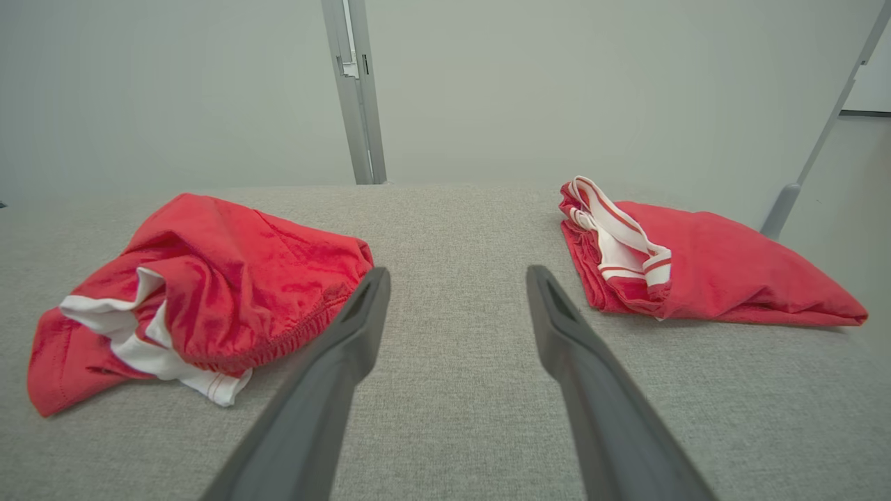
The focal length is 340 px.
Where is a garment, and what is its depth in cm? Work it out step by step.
Position in the image: (227, 284)
Endpoints: (132, 239), (246, 383)
Span in the image = √((246 − 132)² + (383 − 239)²) = 184 px
Real span ≈ 10.9 cm
Depth = focal length × real span / span in the image = 340 × 10.9 / 184 = 20.1 cm
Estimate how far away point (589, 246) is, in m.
0.30
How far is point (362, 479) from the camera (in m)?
0.17
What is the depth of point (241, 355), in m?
0.18
